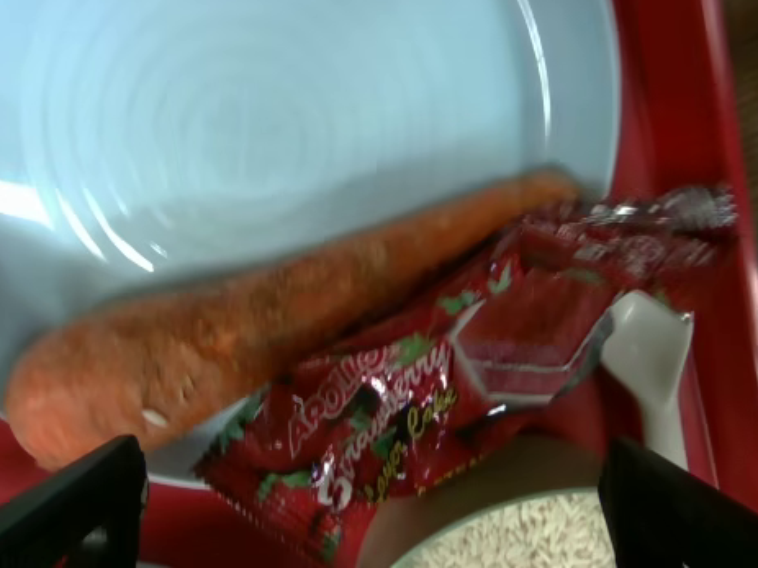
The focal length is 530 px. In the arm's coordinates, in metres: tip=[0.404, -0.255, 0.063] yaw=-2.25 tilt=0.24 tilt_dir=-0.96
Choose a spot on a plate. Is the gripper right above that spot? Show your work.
Plate: at (126, 133)
Where the gripper would land: (365, 395)
Gap right in the image ≈ -0.061 m
Gap up in the image ≈ 0.059 m
Image right, in the arm's axes = (cos(yaw), sin(yaw)) = (cos(-2.25), sin(-2.25)) = (-0.628, -0.778)
Image up, in the arm's axes = (-sin(yaw), cos(yaw)) = (0.778, -0.628)
Move = gap right × image right + gap up × image up = -0.061 × (-0.628, -0.778) + 0.059 × (0.778, -0.628) = (0.084, 0.010) m
Goal = tip + move = (0.404, -0.255) + (0.084, 0.010) = (0.488, -0.245) m
Length of the move = √(0.084² + 0.010²) = 0.085 m
Lined up (within 0.02 m)? 0.085 ≥ 0.02, so no
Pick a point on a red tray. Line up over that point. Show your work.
Red tray: at (680, 141)
Where the gripper would land: (365, 395)
Gap right in the image ≈ 0.089 m
Gap up in the image ≈ 0.059 m
Image right, in the arm's axes = (cos(yaw), sin(yaw)) = (cos(-2.25), sin(-2.25)) = (-0.628, -0.778)
Image up, in the arm's axes = (-sin(yaw), cos(yaw)) = (0.778, -0.628)
Move = gap right × image right + gap up × image up = 0.089 × (-0.628, -0.778) + 0.059 × (0.778, -0.628) = (-0.010, -0.106) m
Goal = tip + move = (0.404, -0.255) + (-0.010, -0.106) = (0.394, -0.361) m
Length of the move = √((-0.010)² + (-0.106)²) = 0.106 m
Lined up before the move (within 0.02 m)? 0.106 ≥ 0.02, so no
